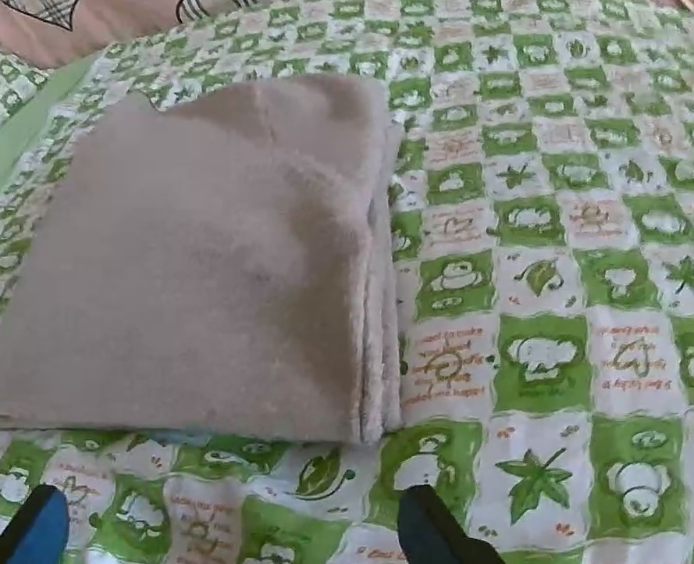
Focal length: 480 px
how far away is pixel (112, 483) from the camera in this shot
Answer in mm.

approx. 193 millimetres

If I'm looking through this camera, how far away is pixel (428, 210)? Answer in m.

approx. 0.288 metres

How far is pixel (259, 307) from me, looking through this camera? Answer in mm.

approx. 205 millimetres

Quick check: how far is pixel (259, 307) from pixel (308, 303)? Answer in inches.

approx. 0.9 inches

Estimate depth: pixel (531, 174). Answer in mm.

approx. 284 millimetres

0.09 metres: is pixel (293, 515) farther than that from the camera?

yes

